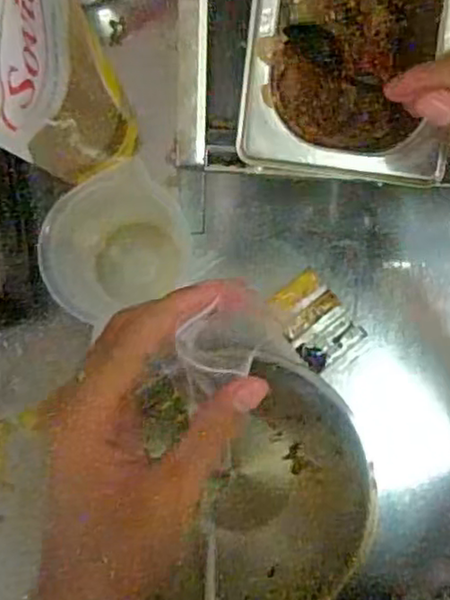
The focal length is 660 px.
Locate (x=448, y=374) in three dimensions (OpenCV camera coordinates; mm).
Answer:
(189, 62, 554)

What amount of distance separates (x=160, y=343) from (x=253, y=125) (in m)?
0.125

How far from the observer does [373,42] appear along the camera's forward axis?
387 millimetres

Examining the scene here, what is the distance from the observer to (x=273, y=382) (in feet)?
1.865

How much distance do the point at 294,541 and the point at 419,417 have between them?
0.140 meters

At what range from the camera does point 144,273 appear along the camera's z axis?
1.842 feet

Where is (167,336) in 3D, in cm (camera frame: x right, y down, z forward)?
(-2.4, 1.5, 28.8)

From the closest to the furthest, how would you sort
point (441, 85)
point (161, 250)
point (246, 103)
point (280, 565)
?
point (441, 85) → point (246, 103) → point (280, 565) → point (161, 250)

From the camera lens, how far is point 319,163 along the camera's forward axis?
1.128ft

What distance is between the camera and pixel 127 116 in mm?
518

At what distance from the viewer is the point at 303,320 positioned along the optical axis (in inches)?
22.09

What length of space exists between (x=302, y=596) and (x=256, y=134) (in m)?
0.336

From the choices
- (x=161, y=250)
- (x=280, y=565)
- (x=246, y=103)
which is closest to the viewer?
(x=246, y=103)

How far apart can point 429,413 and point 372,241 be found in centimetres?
15.0

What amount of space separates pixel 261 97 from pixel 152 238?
24.5 centimetres

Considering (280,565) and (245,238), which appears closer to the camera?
(280,565)

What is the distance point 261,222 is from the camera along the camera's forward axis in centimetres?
56.2

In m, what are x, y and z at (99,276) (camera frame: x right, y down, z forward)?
(-0.101, -0.021, 0.554)

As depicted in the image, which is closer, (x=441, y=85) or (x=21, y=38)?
(x=441, y=85)

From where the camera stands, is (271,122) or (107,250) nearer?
(271,122)

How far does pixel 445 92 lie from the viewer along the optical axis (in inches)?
10.02

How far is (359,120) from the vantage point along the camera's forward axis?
0.383 meters

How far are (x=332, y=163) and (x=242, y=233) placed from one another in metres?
0.223
